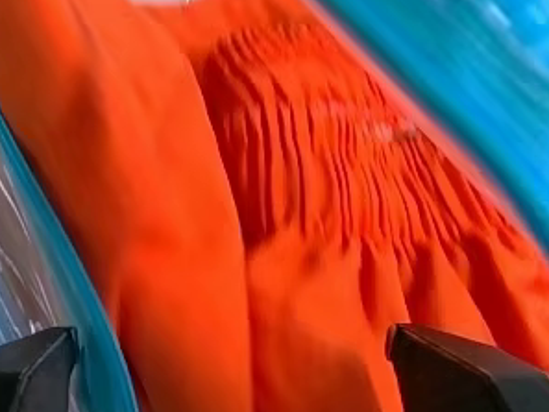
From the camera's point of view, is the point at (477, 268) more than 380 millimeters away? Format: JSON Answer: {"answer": false}
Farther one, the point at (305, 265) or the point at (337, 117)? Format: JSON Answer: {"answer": "point at (337, 117)"}
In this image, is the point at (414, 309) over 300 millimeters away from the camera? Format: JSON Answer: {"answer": false}
